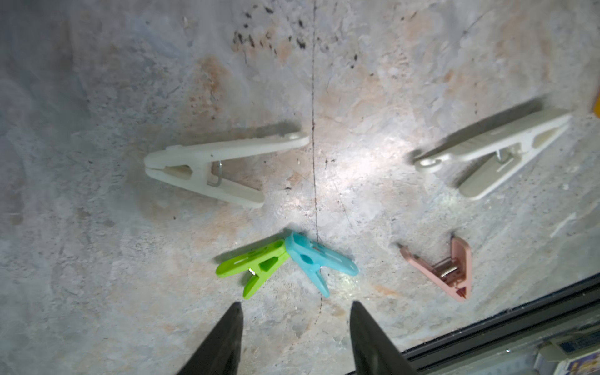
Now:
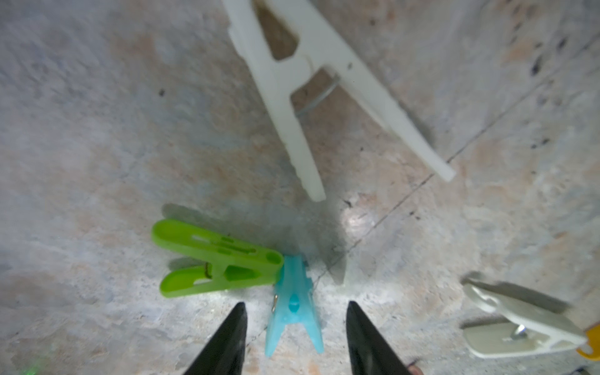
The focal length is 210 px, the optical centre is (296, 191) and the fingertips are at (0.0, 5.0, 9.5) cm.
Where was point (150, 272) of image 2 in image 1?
[237, 293]
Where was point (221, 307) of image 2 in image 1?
[285, 287]
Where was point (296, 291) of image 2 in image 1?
[301, 253]
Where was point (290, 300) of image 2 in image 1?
[303, 259]
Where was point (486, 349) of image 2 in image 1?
[480, 189]
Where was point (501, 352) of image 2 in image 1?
[493, 183]
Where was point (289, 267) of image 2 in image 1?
[288, 243]
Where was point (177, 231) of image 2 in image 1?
[227, 265]
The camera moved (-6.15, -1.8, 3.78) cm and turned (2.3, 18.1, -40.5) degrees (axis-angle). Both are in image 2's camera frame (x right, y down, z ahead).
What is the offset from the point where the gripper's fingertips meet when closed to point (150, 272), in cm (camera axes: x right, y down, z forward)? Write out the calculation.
In image 1: (237, 293)
Lens distortion: small, but non-square pixels can throw off triangulation
Depth by eye ≈ 9.3 cm
Right of the camera ≈ -6.5 cm
Down from the camera ≈ 3.4 cm
From the fingertips = (right, down, depth) - fingertips = (-6.5, 3.4, 9.3) - (0.0, 5.0, 9.5) = (-6.5, -1.6, -0.2) cm
Between the fingers? no
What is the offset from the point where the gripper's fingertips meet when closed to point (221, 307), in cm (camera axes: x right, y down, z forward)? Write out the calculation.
In image 1: (285, 287)
Lens distortion: small, but non-square pixels can throw off triangulation
Depth by eye ≈ 10.6 cm
Right of the camera ≈ -3.8 cm
Down from the camera ≈ 5.4 cm
From the fingertips = (right, down, depth) - fingertips = (-3.8, 5.4, 10.6) - (0.0, 5.0, 9.5) = (-3.8, 0.4, 1.1) cm
Between the fingers? maybe
